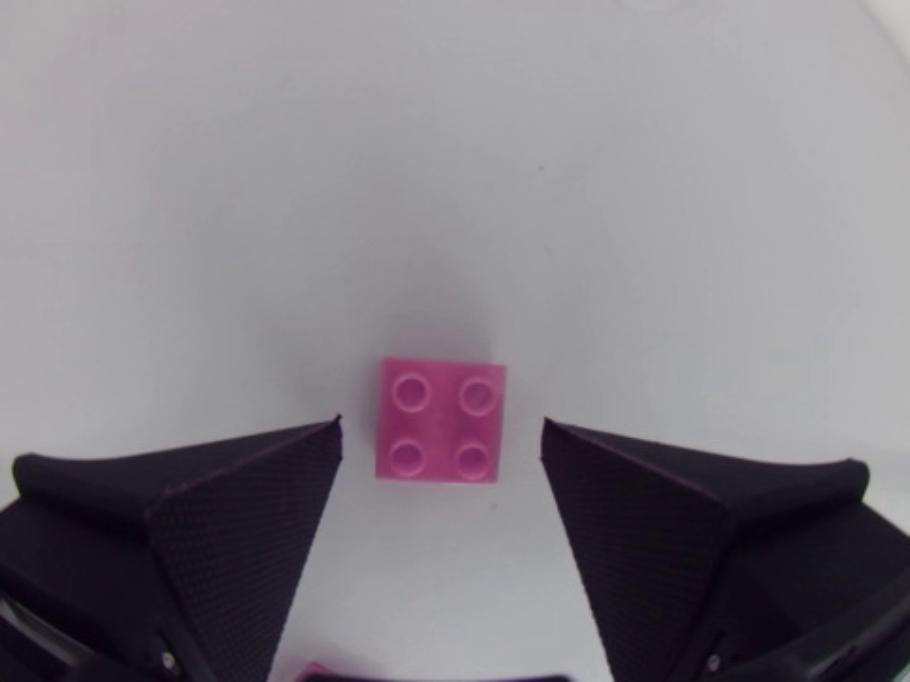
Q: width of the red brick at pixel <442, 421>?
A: 3.0 cm.
